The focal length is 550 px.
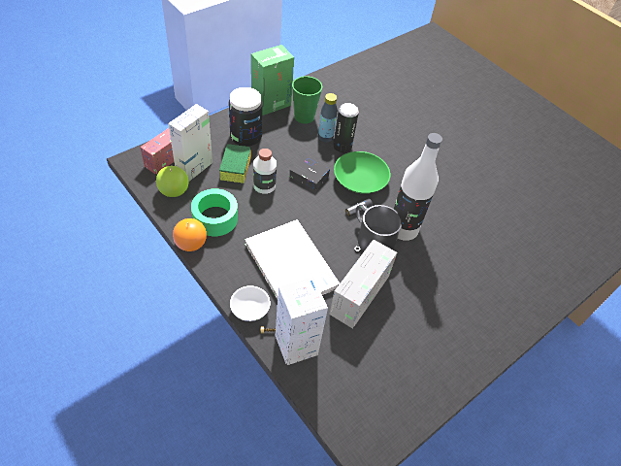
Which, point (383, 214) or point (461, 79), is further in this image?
point (461, 79)

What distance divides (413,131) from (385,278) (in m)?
0.541

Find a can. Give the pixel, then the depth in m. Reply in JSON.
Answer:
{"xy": [345, 127], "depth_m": 1.443}

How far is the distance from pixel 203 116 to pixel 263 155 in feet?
0.552

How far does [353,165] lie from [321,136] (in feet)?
0.426

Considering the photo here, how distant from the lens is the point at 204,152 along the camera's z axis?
139.9cm

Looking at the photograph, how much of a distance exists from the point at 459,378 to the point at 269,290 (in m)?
0.443

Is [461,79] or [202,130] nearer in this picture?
[202,130]

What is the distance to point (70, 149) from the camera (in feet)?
7.906

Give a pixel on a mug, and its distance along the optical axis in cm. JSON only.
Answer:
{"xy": [379, 224], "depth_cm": 135.7}

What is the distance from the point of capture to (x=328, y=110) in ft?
4.778

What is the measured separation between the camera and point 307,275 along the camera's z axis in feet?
4.084

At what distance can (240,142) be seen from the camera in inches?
58.56

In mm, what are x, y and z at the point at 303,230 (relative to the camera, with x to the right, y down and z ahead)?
(-17, -6, 1321)

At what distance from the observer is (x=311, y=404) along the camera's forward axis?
1.085 m

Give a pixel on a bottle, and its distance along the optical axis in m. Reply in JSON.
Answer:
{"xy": [328, 118], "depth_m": 1.474}

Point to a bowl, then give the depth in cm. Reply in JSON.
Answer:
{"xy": [249, 303], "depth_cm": 120.6}

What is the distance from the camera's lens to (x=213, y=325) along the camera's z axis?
1.955 metres

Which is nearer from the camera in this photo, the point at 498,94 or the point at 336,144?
the point at 336,144

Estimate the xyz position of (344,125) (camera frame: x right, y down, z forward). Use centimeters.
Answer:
(8.9, -27.8, 143.9)

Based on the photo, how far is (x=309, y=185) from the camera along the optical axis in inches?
56.23
